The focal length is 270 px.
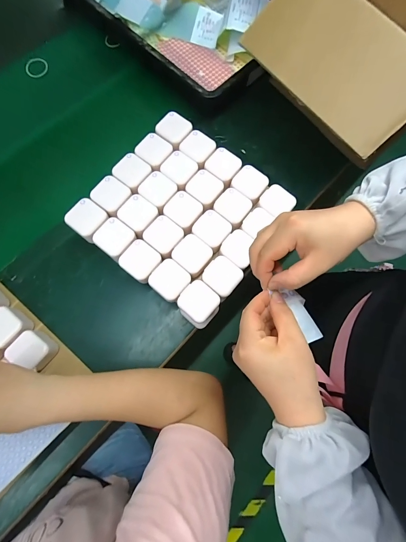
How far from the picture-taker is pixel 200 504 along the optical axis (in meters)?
0.27

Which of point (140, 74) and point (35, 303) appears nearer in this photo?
point (35, 303)

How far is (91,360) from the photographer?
458 millimetres

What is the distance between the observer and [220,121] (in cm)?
59.3

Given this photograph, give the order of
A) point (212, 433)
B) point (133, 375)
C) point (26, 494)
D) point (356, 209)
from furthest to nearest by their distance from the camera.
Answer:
point (26, 494)
point (133, 375)
point (212, 433)
point (356, 209)

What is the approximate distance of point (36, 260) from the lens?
19.78 inches

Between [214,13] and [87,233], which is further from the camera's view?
[214,13]

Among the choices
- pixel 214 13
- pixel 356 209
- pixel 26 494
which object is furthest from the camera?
pixel 214 13

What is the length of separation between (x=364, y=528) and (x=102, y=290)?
0.45 metres

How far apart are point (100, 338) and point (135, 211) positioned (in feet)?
0.76

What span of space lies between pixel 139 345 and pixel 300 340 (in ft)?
1.01

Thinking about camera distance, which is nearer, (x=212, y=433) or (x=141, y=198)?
(x=212, y=433)

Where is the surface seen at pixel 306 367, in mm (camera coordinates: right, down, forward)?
(92, 86, 236)

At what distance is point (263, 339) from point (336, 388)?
0.522ft

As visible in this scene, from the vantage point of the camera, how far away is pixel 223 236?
1.460 ft

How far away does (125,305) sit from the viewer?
491 millimetres

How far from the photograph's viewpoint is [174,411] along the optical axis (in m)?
0.33

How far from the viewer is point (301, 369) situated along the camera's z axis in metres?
0.23

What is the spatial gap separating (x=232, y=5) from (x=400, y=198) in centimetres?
59.8

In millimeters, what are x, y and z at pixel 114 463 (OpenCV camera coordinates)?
(-184, 401, 557)

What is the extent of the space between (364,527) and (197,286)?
0.31 metres

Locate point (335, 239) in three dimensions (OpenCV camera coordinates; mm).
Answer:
(124, -29, 249)

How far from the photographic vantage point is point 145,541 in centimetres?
23.4
